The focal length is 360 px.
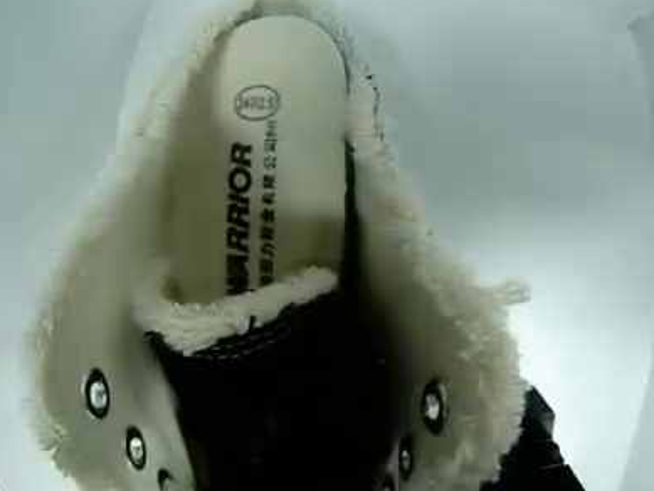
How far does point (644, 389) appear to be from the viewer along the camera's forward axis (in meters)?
0.136

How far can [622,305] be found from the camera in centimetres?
13.8

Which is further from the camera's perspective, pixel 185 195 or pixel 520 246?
pixel 520 246

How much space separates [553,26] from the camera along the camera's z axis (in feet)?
0.441

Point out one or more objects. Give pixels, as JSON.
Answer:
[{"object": "fleece-lined shoe", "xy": [266, 325]}]

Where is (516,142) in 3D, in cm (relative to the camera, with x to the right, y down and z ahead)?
(8.4, -4.7, 13.9)

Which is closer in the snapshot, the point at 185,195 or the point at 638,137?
the point at 185,195

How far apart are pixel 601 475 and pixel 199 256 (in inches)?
10.06

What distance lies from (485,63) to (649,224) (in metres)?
0.131

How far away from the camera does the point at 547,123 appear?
0.451 feet

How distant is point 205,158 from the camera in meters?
0.111

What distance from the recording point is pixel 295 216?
0.109m

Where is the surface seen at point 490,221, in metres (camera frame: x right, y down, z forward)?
(0.070, -0.010, 0.141)

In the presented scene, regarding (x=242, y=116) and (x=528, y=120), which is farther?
(x=528, y=120)

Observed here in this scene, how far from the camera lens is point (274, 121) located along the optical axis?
0.110 metres

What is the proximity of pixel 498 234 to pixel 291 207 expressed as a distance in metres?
0.091

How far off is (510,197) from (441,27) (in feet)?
0.289

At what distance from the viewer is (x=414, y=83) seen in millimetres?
141
